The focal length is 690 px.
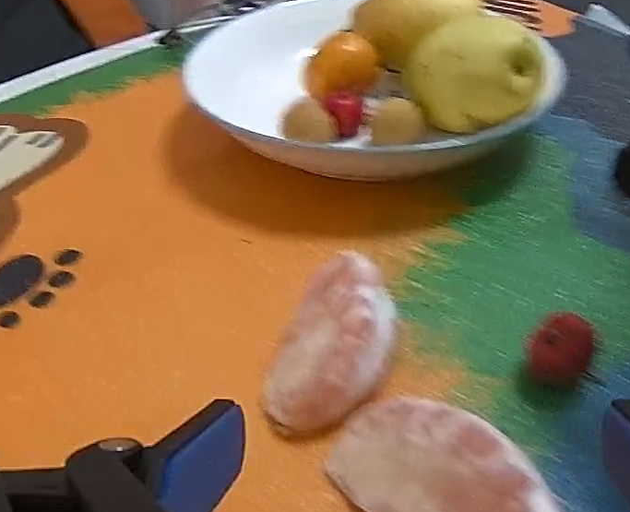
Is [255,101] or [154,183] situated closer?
[154,183]

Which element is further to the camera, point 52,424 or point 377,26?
point 377,26

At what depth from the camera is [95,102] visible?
1.379 feet

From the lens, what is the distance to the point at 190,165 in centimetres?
35.4

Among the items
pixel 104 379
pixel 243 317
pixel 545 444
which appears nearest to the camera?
pixel 545 444

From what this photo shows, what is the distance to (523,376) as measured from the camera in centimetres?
23.3

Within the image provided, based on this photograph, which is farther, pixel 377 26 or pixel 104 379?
pixel 377 26

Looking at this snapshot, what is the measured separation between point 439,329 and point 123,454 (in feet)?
0.560

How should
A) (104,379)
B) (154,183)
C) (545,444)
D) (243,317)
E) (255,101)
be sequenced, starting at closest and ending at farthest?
(545,444) → (104,379) → (243,317) → (154,183) → (255,101)

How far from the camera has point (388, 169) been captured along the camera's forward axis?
0.297 m

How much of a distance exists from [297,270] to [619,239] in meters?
0.144

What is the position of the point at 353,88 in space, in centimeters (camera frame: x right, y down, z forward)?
(1.9, -8.9, 35.7)

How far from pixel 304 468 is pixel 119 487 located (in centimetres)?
13.0

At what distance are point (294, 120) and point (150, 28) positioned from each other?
0.460 metres

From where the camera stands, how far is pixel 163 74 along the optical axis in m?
0.448

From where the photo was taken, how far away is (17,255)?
0.306 meters

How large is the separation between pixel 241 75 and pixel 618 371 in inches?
10.19

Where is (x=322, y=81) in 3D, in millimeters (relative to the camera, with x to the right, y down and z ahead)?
(3, -92, 355)

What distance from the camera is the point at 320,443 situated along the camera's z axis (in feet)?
0.717

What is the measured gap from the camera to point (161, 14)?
76.6 cm

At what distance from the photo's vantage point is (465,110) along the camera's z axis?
0.319m

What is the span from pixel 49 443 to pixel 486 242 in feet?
0.644

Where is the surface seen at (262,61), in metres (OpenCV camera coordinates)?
(-0.033, -0.115, 0.396)
